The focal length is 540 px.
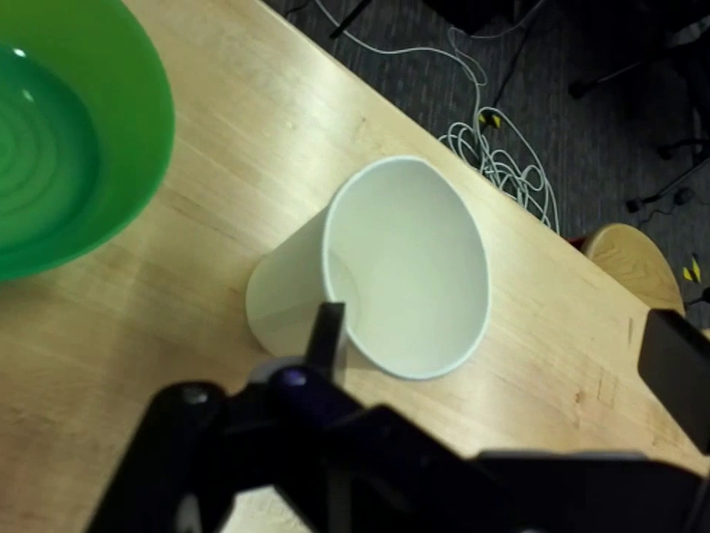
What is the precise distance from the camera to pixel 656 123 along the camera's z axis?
9.054 feet

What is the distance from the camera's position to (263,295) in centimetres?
23.0

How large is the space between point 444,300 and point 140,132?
13.4 cm

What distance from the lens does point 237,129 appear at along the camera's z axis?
10.68 inches

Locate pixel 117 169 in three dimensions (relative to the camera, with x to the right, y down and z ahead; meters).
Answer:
(-0.093, -0.038, 0.222)

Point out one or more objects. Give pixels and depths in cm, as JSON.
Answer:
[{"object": "worktop", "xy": [218, 81], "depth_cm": 27.2}, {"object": "green bowl", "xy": [130, 134], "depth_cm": 21.7}]

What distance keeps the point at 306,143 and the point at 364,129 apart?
0.04 m

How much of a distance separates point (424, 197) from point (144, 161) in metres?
0.11

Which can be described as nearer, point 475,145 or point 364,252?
point 364,252

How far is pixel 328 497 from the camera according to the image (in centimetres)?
9.8

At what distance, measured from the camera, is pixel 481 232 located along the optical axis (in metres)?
0.35

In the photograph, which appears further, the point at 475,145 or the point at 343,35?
the point at 475,145

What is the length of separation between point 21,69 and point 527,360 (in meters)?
0.31

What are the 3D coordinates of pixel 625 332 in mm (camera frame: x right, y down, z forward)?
(213, 52, 413)

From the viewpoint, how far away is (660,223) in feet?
8.36

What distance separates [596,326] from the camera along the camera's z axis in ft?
1.30

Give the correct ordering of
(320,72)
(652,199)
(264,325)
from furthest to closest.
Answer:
(652,199) → (320,72) → (264,325)

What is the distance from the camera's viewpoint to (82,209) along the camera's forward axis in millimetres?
224
